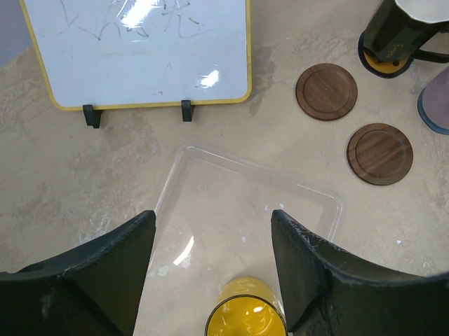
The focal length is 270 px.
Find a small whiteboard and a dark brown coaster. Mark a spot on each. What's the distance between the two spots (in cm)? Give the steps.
Small whiteboard: at (111, 54), depth ≈ 37.4 cm
Dark brown coaster: at (379, 148), depth ≈ 38.4 cm
Offset across the image ≈ 39.9 cm
Depth offset = 38.4 - 37.4 = 1.0 cm
Distance = √(offset across the image² + depth offset²) = √(39.9² + 1.0²) = 39.9 cm
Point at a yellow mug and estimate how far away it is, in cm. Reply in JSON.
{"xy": [247, 311], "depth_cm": 29.6}
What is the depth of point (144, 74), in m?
0.38
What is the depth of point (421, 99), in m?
0.39
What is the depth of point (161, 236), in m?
0.40
